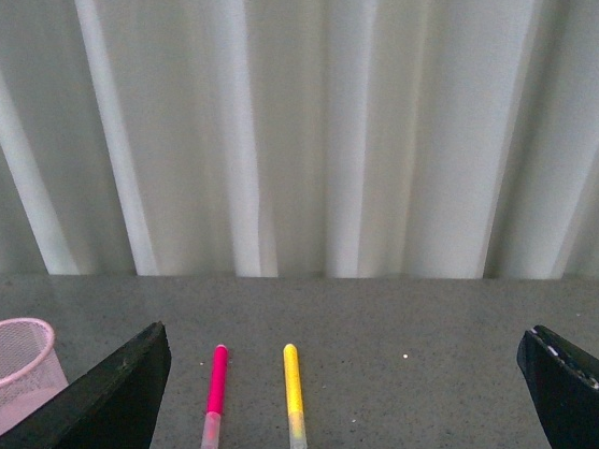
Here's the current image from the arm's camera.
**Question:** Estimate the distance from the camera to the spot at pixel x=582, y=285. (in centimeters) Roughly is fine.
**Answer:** Looks like 61cm.

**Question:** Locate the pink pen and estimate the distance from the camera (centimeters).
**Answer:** x=215, y=396, 43cm

